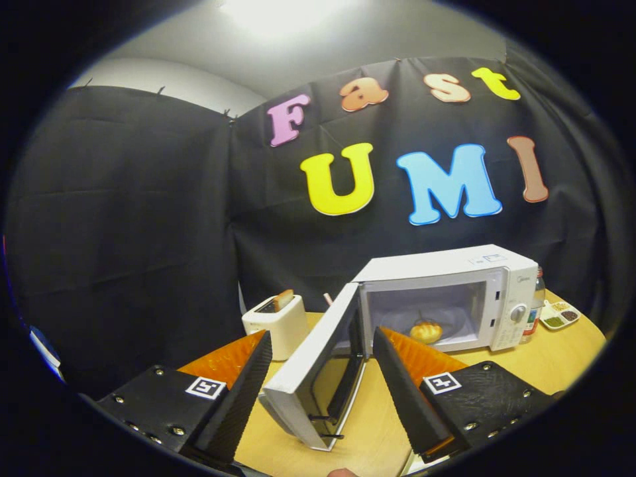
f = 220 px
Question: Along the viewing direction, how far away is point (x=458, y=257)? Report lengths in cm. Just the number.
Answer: 46.1

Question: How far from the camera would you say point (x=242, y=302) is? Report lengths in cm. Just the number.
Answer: 104.2

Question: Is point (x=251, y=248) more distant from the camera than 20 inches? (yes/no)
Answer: Yes

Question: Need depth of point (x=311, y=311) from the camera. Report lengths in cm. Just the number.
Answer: 91.1

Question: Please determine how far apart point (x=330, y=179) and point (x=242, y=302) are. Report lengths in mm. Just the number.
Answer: 815

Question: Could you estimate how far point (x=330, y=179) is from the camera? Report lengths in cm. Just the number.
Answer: 87.2

